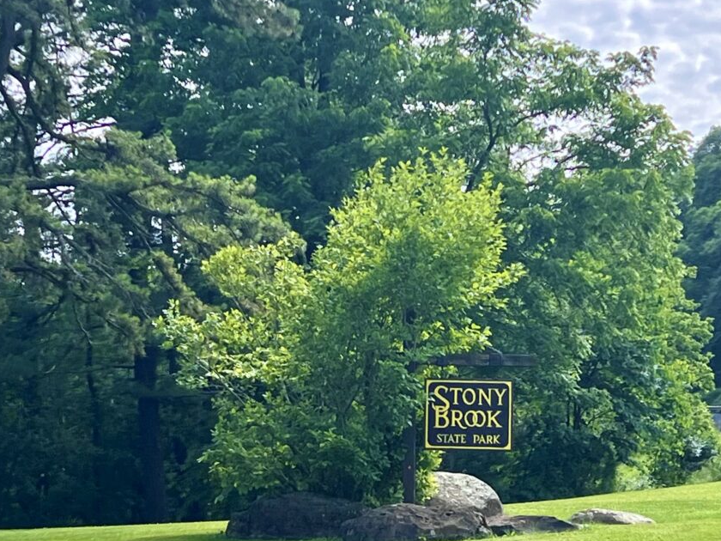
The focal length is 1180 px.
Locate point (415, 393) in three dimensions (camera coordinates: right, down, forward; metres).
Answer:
(0.86, 1.91, 18.21)

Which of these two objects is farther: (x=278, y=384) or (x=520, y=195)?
(x=520, y=195)

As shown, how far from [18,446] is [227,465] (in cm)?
1922

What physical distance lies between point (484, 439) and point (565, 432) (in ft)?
54.5

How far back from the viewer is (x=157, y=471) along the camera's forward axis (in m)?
35.6

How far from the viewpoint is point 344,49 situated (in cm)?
3465

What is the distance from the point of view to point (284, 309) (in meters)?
19.2

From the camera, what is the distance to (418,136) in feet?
98.5

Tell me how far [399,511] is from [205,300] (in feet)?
55.4

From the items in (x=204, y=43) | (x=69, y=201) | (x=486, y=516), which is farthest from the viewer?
(x=204, y=43)

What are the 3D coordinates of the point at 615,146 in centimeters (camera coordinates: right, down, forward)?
(682, -331, 3144)

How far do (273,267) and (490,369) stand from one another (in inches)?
443

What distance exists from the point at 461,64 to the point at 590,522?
15.9 meters

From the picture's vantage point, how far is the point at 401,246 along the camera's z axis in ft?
59.1

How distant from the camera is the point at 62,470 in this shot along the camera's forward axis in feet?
122

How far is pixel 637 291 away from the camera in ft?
104

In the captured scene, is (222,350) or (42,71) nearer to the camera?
(222,350)

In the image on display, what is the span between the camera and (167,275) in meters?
27.5

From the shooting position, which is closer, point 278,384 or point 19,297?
point 278,384

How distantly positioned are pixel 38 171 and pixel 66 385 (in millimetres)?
9236

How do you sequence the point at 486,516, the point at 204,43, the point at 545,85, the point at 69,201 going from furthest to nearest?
the point at 204,43
the point at 545,85
the point at 69,201
the point at 486,516

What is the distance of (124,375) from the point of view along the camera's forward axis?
3707 centimetres

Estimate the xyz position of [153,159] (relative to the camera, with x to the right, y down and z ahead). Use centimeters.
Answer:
(-493, -264, 2805)
